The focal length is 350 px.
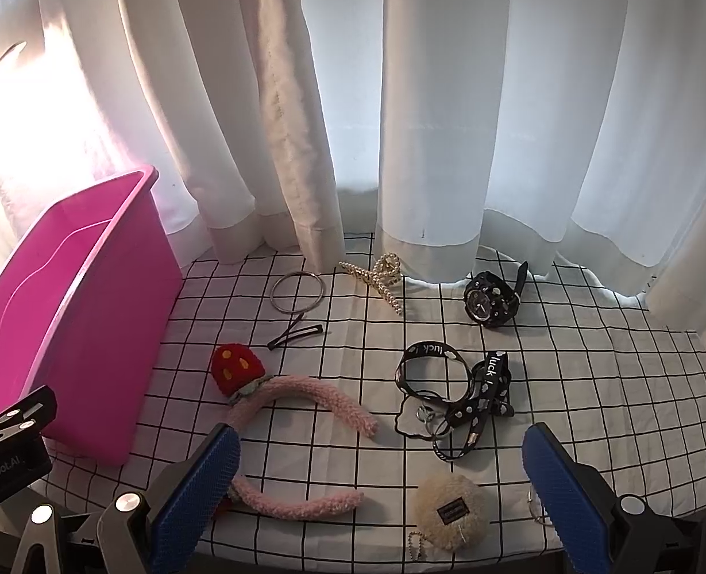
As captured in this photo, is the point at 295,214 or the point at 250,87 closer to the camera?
the point at 250,87

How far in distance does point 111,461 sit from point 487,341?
1.547 feet

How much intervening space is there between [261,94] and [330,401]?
334 millimetres

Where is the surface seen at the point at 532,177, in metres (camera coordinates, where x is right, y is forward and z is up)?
(0.215, 0.382, 0.142)

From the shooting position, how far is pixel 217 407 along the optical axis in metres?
0.364

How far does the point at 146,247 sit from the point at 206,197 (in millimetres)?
105

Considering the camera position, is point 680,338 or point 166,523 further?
point 680,338

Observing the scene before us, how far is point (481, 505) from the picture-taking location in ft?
0.802

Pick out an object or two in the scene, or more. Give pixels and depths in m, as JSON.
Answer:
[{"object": "checked cloth", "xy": [581, 359], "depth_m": 0.366}, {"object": "fuzzy headband", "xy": [296, 384], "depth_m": 0.350}]

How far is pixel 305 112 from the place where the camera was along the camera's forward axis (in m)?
0.326

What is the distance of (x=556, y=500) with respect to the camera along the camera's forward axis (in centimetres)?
7.1

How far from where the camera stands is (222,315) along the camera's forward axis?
0.452 m

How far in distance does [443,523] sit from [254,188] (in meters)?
0.440

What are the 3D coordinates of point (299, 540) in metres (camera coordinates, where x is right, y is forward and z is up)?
(-0.056, 0.263, -0.231)

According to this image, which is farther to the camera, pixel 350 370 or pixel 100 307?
pixel 350 370

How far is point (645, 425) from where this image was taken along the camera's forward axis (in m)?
0.295

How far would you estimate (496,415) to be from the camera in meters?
0.326

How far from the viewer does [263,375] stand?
0.365 meters
